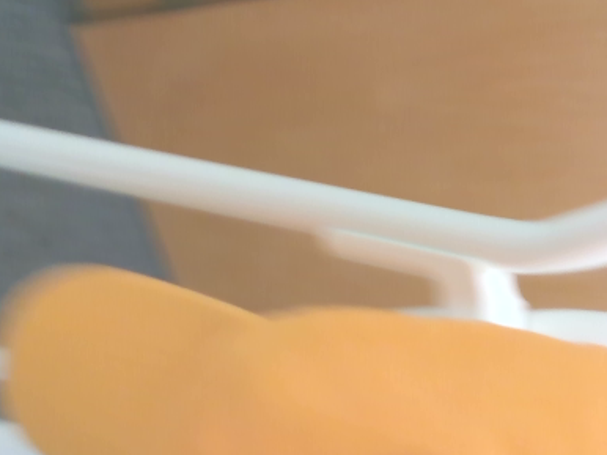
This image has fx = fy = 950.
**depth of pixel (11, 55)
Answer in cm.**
207.3 cm

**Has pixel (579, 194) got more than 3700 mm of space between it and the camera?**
no

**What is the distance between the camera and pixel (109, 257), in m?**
2.219 m

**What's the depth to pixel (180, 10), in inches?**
83.7 in

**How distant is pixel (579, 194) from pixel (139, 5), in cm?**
106.9 cm

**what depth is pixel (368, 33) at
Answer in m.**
1.930 m

